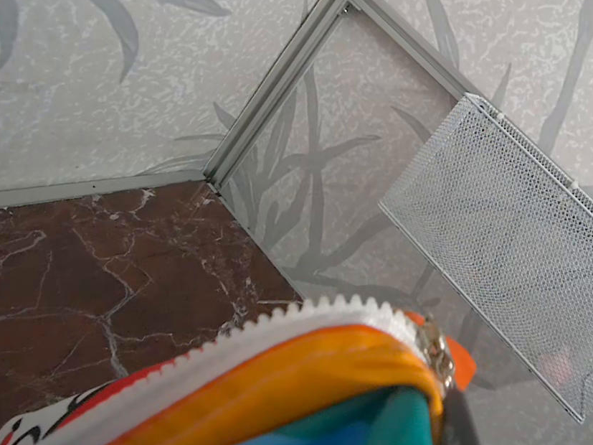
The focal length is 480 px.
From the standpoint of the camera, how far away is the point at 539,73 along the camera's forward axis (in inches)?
23.00

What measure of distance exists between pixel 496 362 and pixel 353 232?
278 mm

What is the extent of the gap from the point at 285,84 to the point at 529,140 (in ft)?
1.283

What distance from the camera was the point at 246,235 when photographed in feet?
2.516

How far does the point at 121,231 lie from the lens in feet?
2.106

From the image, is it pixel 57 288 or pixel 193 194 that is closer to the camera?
pixel 57 288

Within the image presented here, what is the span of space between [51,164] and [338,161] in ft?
1.189

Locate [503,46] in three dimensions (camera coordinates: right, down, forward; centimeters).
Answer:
(28.4, -22.6, 60.4)

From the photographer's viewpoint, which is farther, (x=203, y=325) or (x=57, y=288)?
(x=203, y=325)

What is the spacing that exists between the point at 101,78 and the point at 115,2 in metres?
0.091

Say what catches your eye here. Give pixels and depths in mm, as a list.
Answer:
- white zipper teeth (330,312): 109 mm

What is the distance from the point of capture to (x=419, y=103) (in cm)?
68.1

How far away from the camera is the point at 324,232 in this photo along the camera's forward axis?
799 mm

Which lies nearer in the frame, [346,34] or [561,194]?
[561,194]

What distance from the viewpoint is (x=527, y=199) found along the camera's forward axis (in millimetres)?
586

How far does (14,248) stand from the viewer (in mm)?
555

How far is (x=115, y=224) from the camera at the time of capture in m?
0.646

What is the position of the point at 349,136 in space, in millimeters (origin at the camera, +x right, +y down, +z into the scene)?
(85, -126, 751)
